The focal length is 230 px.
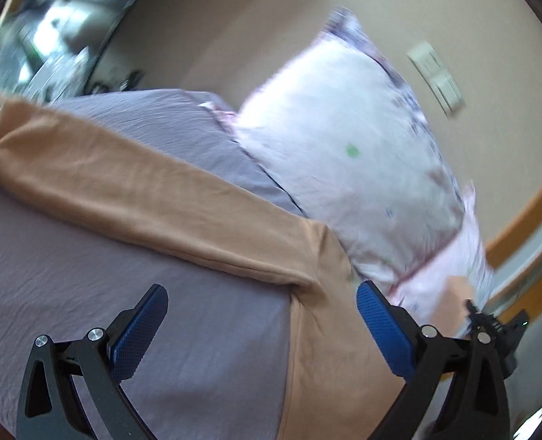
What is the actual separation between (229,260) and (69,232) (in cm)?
10.6

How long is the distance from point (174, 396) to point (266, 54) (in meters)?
0.60

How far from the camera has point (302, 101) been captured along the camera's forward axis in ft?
1.12

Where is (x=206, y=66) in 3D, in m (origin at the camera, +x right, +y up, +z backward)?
(-0.159, 0.389, -0.464)

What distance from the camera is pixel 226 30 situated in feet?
1.33

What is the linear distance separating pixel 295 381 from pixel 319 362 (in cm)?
3.7

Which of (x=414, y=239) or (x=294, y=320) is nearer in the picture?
(x=294, y=320)

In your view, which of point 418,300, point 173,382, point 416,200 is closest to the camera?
point 173,382

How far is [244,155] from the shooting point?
12.67 inches

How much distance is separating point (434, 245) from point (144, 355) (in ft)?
1.97

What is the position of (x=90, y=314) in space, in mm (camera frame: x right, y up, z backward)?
(-81, -43, -72)

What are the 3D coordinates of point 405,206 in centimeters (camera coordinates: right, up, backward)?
(26.2, 2.6, -38.8)

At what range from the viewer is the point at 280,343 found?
6.05 inches

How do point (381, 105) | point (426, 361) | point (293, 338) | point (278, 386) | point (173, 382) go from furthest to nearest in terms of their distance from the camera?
point (381, 105), point (293, 338), point (278, 386), point (173, 382), point (426, 361)

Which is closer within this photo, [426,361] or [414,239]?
[426,361]

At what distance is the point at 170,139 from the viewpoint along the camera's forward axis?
0.20 m

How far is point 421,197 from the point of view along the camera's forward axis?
382mm

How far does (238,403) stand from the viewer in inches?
3.83

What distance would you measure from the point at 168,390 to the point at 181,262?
79mm

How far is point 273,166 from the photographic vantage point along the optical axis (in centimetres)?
37.4

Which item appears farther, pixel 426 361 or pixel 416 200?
pixel 416 200

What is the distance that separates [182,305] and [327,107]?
35.4cm

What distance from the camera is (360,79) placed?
326mm
